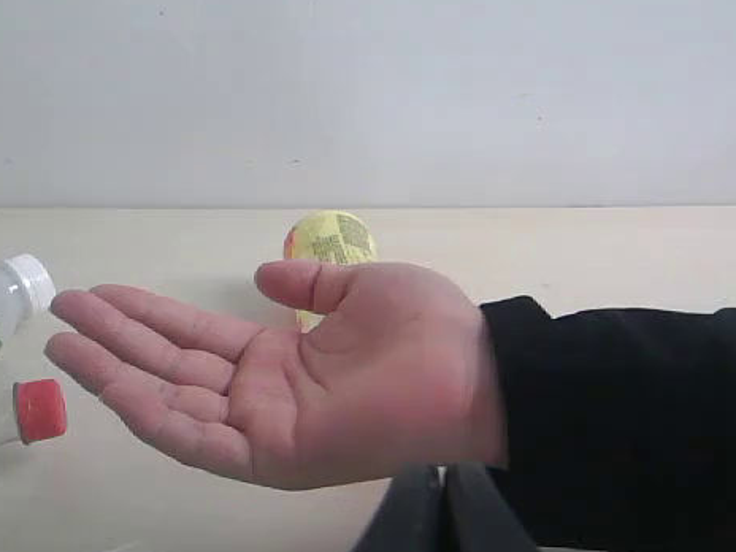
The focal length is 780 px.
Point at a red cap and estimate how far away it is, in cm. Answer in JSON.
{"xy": [42, 413], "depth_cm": 38.2}
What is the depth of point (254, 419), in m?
0.252
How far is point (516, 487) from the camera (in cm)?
24.4
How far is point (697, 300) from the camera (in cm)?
55.5
